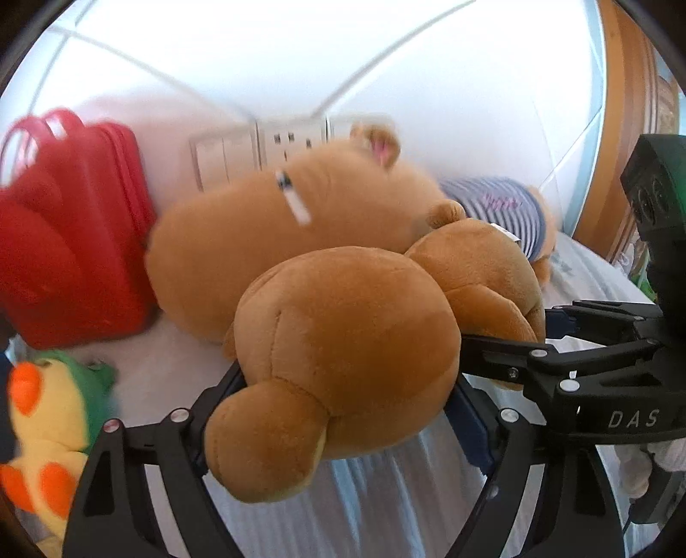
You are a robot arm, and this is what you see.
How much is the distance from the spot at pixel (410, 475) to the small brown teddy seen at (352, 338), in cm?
13.9 cm
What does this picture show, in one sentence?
It shows a robotic-style gripper grasping a soft toy, with other plush toys and a bag around it.
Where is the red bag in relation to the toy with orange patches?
The red bag is above and behind the toy with orange patches, on the left side of the view.
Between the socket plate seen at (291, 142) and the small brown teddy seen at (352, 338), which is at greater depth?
the socket plate
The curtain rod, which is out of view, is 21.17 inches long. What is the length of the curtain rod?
21.17 inches
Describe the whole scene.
A black gripper holds a brown plush toy above a pale, wrinkled fabric surface. Behind it lie a larger tan plush and something with a striped covering, with a red bag and a yellow, green and orange toy on the left. A white padded-looking panel and some wall sockets are in the background.
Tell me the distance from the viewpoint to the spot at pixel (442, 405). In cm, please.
8.5 cm
